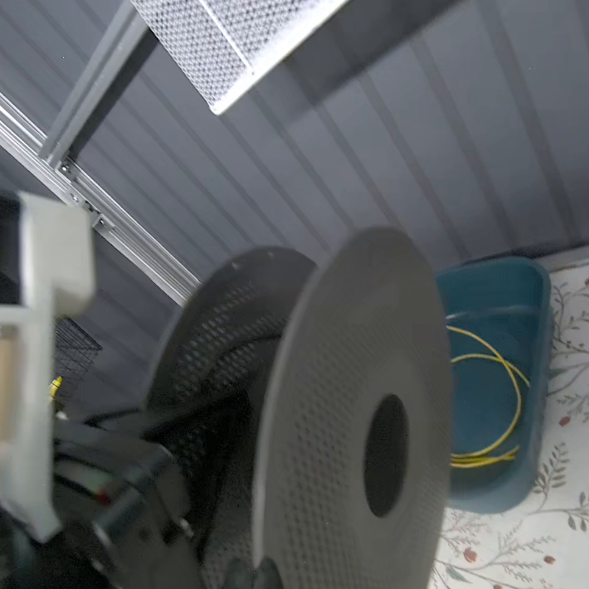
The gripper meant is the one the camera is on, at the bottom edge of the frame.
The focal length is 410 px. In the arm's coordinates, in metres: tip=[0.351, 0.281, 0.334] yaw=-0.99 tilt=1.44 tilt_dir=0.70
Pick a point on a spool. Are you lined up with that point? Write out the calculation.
Spool: at (348, 460)
Going straight down, the gripper lands: below the picture
Gap right in the picture ≈ 0.008 m
Gap up in the picture ≈ 0.061 m
Picture right, in the arm's axes = (cos(yaw), sin(yaw)) = (cos(-0.99), sin(-0.99)) = (0.549, -0.836)
Picture up, in the arm's axes = (-sin(yaw), cos(yaw)) = (0.836, 0.549)
Move = gap right · picture right + gap up · picture up = 0.008 · (0.549, -0.836) + 0.061 · (0.836, 0.549) = (0.055, 0.027) m
Goal = tip + move = (0.351, 0.281) + (0.055, 0.027) = (0.406, 0.308) m
Distance to move = √(0.055² + 0.027²) = 0.061 m
Lined up (within 0.02 m)? 0.061 ≥ 0.02, so no
